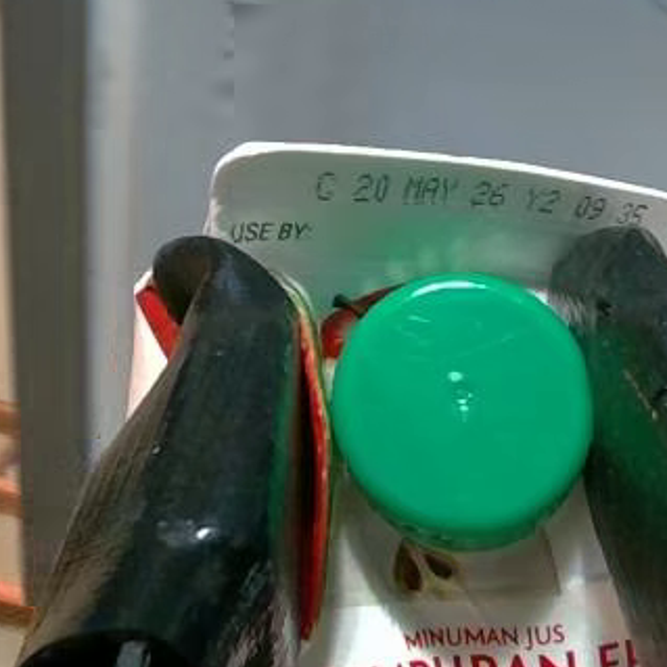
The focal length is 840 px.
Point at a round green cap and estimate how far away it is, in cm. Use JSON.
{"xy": [465, 406], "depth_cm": 8.4}
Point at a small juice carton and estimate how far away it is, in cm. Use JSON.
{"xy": [465, 573], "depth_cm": 9.2}
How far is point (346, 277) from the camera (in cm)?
10.2
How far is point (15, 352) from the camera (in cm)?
23.1
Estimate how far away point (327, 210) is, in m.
0.10
